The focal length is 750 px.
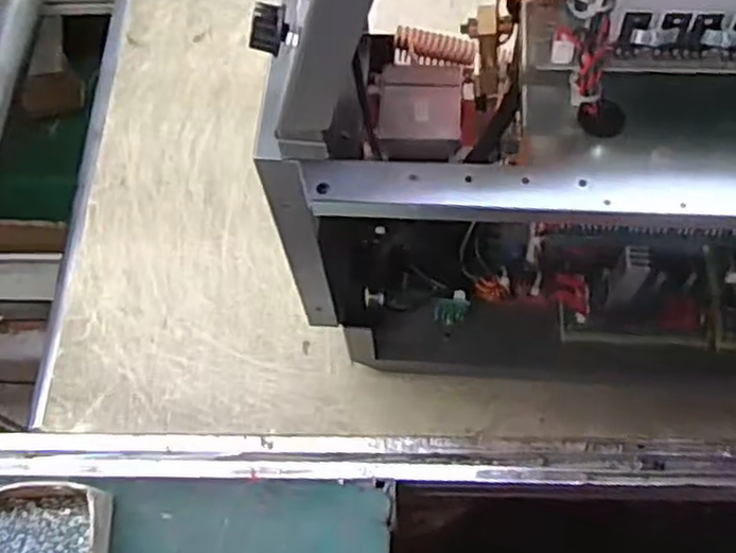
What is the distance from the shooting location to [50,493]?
2.018ft

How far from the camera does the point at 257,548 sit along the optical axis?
0.626 meters

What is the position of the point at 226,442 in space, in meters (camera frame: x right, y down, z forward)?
(-0.129, 0.152, 0.684)

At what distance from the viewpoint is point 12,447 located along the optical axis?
0.698 meters

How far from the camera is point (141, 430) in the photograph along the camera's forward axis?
0.687 metres

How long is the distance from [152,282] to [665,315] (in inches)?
19.50

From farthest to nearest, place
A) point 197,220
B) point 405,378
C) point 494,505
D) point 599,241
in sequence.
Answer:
point 494,505 → point 197,220 → point 405,378 → point 599,241

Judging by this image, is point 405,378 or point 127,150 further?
point 127,150

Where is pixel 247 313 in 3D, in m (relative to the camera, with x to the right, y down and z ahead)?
(-0.118, 0.038, 0.743)

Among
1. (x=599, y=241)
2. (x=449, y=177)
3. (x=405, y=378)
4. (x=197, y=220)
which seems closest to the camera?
(x=449, y=177)

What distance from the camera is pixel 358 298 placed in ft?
2.165

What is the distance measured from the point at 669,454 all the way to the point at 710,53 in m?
0.373

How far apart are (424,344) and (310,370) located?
0.380 ft

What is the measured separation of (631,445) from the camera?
672 millimetres

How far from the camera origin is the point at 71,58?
1.627 metres

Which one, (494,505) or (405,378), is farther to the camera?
(494,505)

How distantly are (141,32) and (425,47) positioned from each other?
1.266 feet

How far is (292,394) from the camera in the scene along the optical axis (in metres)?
0.708

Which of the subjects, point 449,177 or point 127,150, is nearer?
point 449,177

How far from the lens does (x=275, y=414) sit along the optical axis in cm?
70.0

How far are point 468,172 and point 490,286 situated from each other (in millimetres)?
191

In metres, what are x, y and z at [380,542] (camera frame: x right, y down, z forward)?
(0.010, 0.222, 0.613)

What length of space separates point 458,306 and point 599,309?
0.134m
